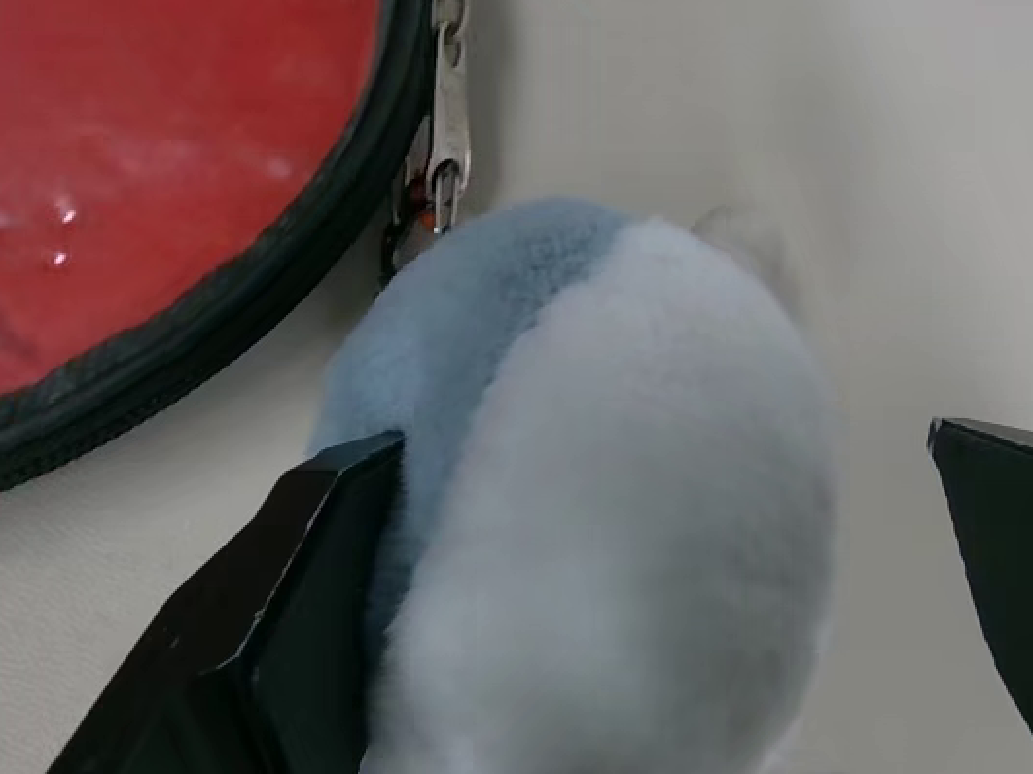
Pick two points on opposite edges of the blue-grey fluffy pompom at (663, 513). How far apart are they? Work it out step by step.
Physical span ≈ 5.0 cm
Edge pixels: (397, 513), (833, 513)
Apparent span = 833 − 397 = 436 px
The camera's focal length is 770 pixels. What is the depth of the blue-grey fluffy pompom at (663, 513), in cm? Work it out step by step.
Depth = focal length × physical span / apparent span = 770 × 5.0 / 436 = 8.8 cm
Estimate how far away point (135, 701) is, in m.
0.057
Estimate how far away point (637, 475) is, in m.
0.082
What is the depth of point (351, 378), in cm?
9.9
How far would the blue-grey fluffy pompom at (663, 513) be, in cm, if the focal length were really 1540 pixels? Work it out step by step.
Depth = focal length × physical span / apparent span = 1540 × 5.0 / 436 = 17.7 cm
